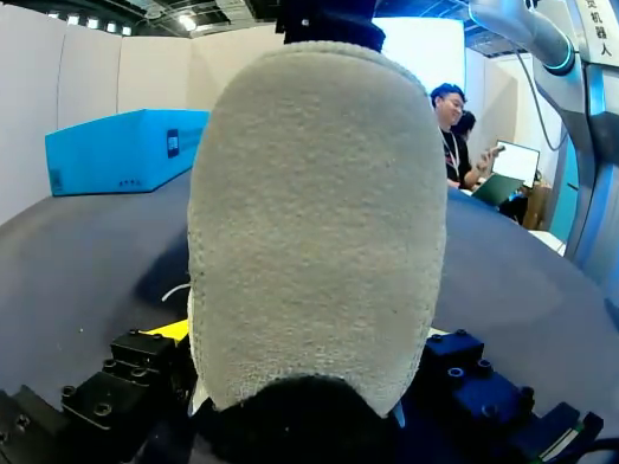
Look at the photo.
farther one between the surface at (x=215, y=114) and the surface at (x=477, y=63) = surface at (x=477, y=63)
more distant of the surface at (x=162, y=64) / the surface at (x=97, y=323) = surface at (x=162, y=64)
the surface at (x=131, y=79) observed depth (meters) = 1.6
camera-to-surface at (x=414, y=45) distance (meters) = 1.4
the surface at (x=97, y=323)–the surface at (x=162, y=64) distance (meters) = 2.8
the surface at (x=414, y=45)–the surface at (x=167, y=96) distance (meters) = 2.3
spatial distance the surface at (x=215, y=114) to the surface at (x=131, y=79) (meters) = 2.7
